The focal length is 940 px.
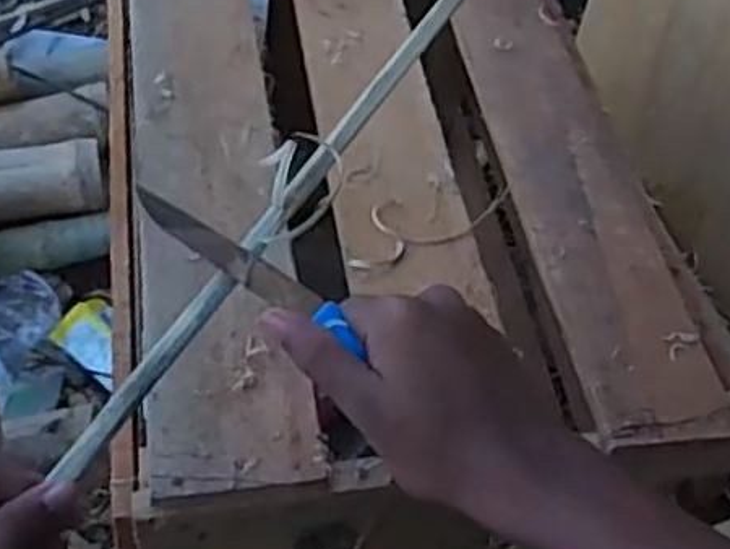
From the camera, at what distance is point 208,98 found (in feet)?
2.10

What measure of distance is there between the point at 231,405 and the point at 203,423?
1.7cm

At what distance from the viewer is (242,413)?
0.49 m

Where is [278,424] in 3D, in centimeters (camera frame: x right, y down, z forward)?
(-4.4, 7.8, 49.2)

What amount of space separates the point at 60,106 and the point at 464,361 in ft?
2.75

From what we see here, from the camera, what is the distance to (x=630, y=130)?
3.524ft

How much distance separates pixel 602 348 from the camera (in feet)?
1.81

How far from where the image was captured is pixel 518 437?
383 millimetres

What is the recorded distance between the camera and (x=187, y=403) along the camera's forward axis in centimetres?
49.0

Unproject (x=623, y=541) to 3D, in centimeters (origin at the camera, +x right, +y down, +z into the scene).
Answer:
(10.0, 10.3, 35.5)

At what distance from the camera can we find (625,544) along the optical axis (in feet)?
1.16

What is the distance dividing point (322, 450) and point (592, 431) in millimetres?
158

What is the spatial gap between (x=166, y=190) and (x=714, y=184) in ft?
1.90

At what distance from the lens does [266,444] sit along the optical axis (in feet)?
1.58

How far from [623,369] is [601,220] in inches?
4.82

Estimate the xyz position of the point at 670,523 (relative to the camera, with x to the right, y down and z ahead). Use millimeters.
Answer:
(117, 95, 350)

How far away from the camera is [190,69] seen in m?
0.66

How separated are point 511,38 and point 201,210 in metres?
0.30
